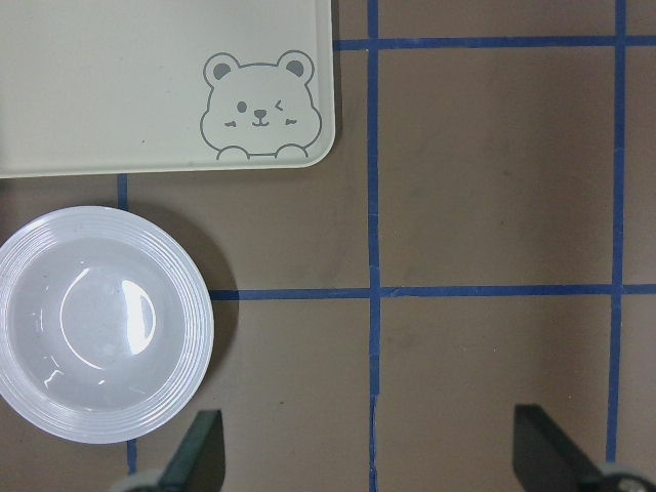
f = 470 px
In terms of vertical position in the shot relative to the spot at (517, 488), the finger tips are further up.
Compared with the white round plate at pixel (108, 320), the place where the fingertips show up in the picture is lower.
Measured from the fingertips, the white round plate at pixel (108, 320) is 38.7 centimeters away.
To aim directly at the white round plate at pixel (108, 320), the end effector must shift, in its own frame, down.
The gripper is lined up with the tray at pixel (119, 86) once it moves 21.5 centimeters left and 18.3 centimeters up.
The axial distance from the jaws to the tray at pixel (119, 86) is 31.2 centimeters.
